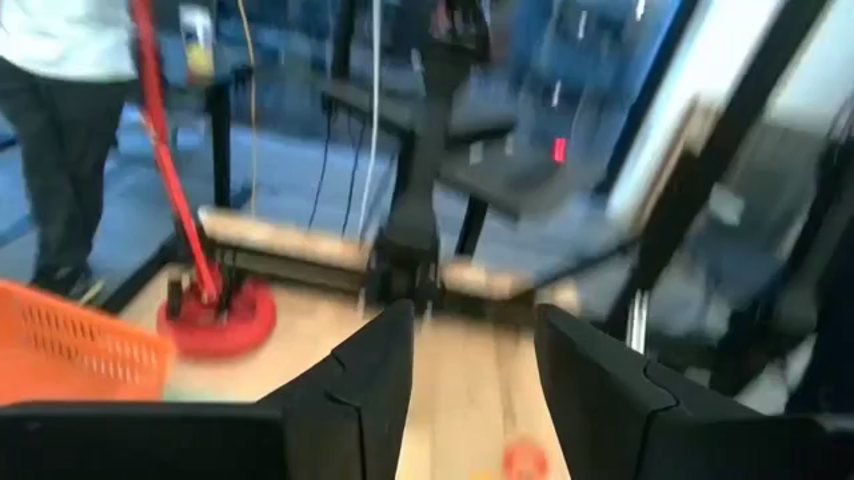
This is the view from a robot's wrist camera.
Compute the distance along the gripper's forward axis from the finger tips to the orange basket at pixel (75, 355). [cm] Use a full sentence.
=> Only counting the approach direction, the orange basket at pixel (75, 355) is forward of the fingertip plane by 17.3 cm.
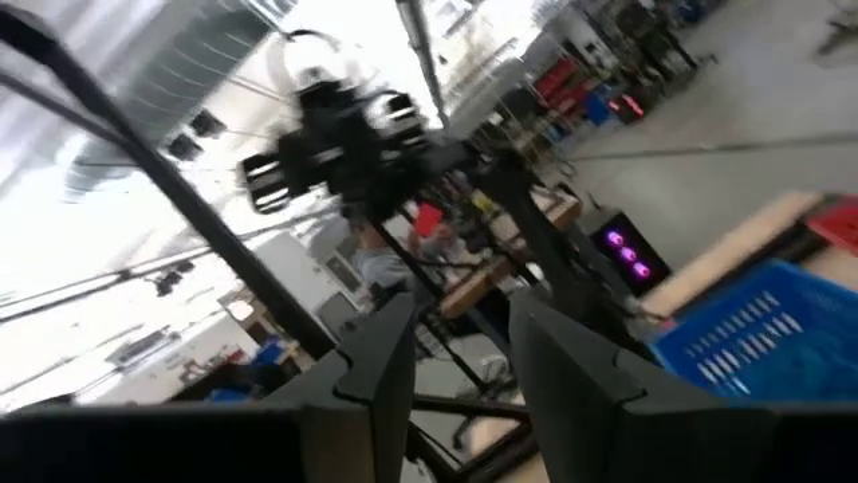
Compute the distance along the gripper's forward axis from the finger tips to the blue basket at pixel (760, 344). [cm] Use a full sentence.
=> Only counting the approach direction, the blue basket at pixel (760, 344) is forward of the fingertip plane by 18.6 cm.
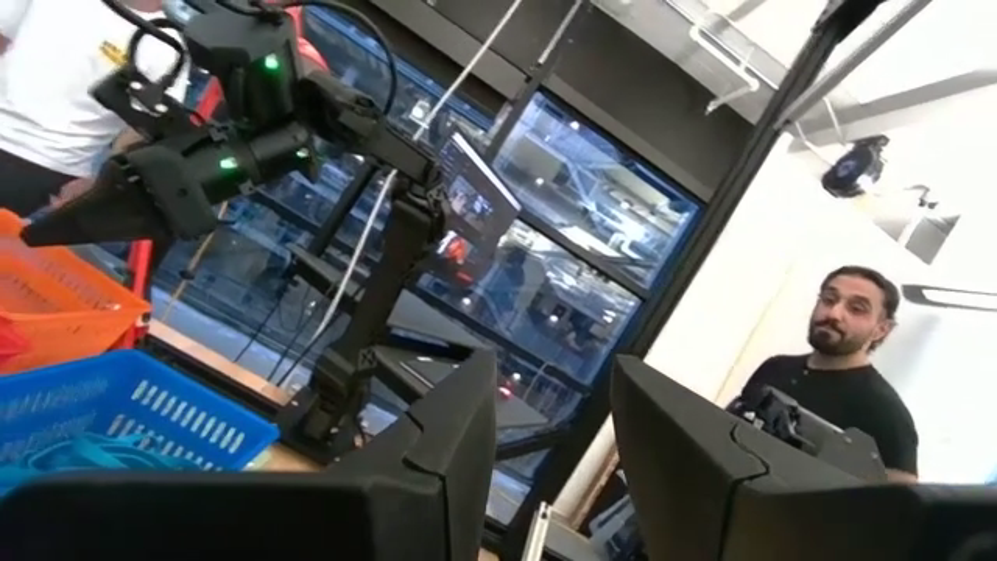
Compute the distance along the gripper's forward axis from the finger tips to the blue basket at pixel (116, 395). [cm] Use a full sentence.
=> Only counting the approach direction, the blue basket at pixel (116, 395) is forward of the fingertip plane by 18.7 cm.
